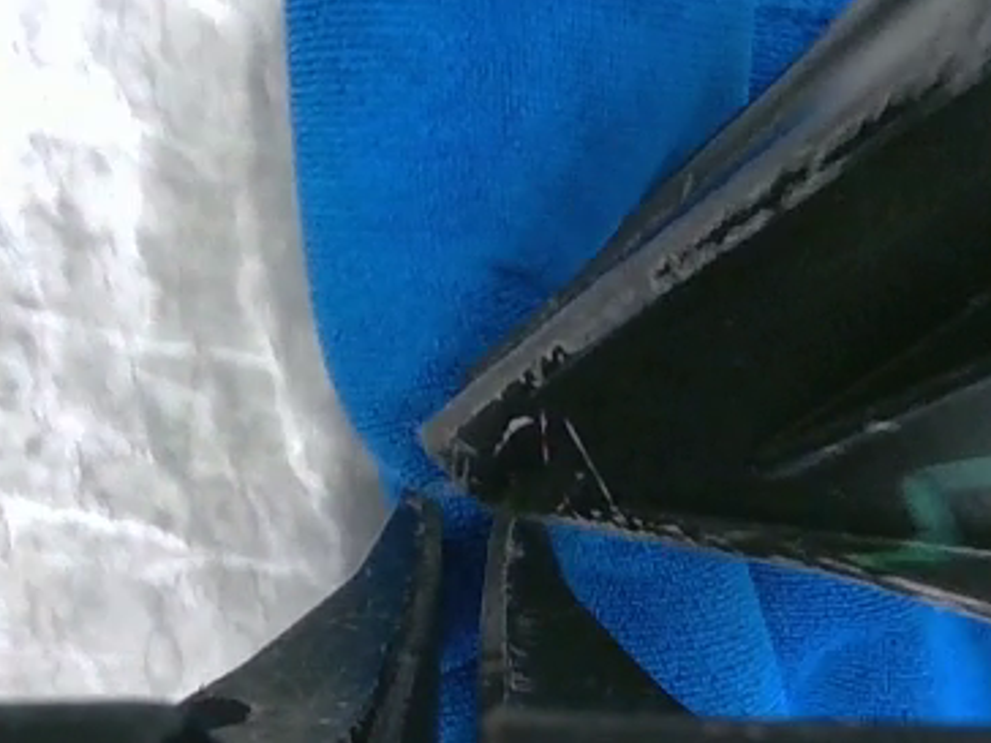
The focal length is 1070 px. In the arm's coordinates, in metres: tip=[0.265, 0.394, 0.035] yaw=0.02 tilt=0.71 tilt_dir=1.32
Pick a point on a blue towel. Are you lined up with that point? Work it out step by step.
Blue towel: pixel (502, 74)
Where the gripper would land if it went straight down: (443, 469)
Gap right in the picture ~ 0.000 m
Gap up in the picture ~ 0.058 m
Picture right, in the arm's axes = (cos(yaw), sin(yaw)) = (cos(0.02), sin(0.02)) = (1.000, 0.020)
Picture up, in the arm's axes = (-sin(yaw), cos(yaw)) = (-0.020, 1.000)
Move = gap right * picture right + gap up * picture up = 0.000 * (1.000, 0.020) + 0.058 * (-0.020, 1.000) = (-0.001, 0.058) m
Goal = tip + move = (0.265, 0.394) + (-0.001, 0.058) = (0.264, 0.452) m
Distance to move = sqrt((-0.001)**2 + 0.058**2) = 0.058 m
Lined up (within 0.02 m)? 0.058 >= 0.02, so no
